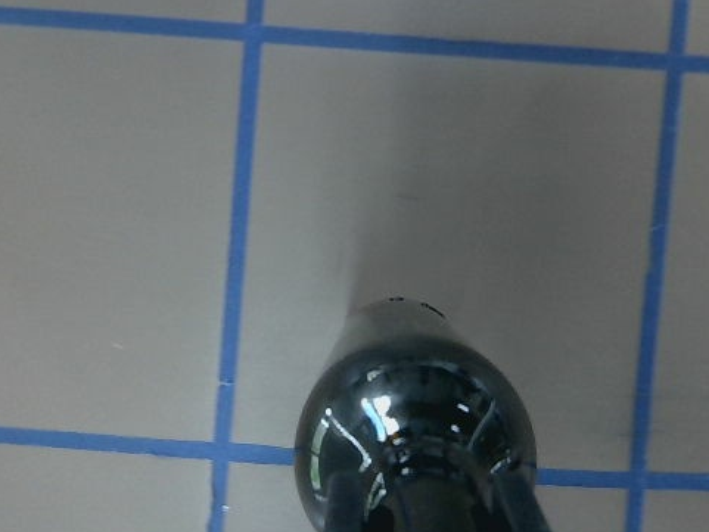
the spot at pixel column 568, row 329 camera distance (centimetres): 39.2
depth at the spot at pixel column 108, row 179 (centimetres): 39.4
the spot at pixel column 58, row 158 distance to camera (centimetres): 39.5
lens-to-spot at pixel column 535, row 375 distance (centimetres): 39.3
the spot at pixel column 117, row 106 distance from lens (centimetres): 39.3
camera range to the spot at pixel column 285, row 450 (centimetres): 39.8
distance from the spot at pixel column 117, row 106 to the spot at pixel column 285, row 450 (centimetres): 21.9
